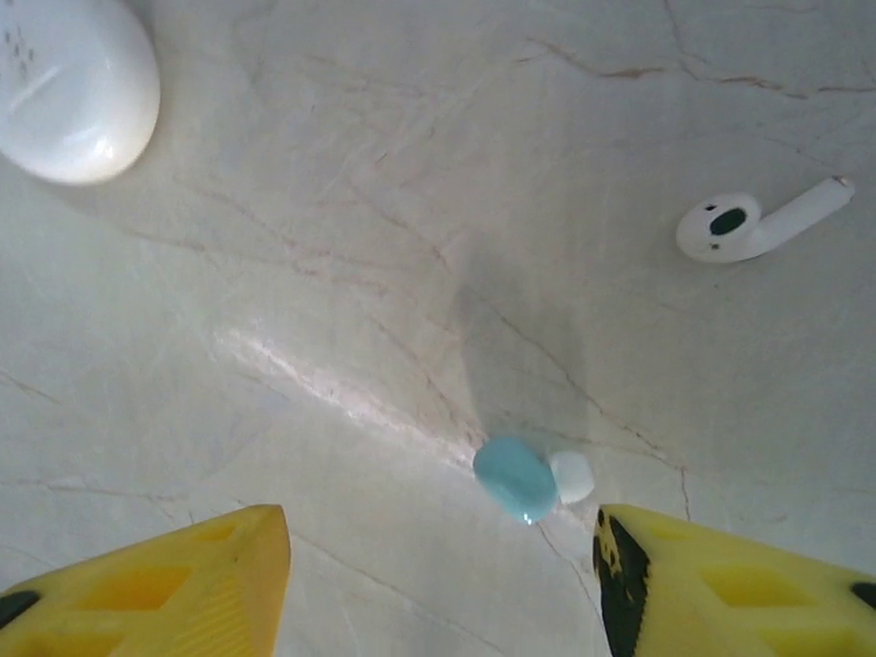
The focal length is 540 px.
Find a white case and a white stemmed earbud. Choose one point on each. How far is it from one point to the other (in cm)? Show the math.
White case: pixel (69, 89), depth ≈ 12.5 cm
White stemmed earbud: pixel (752, 226), depth ≈ 10.2 cm
Offset in the image plane ≈ 15.1 cm
Depth offset = 12.5 − 10.2 = 2.3 cm
Straight-line distance = √(offset in the image plane² + depth offset²) = √(15.1² + 2.3²) = 15.3 cm
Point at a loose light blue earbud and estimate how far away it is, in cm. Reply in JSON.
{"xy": [519, 477], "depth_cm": 12.3}
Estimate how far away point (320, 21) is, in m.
0.127
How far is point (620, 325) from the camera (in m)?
0.123
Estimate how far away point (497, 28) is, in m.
0.118
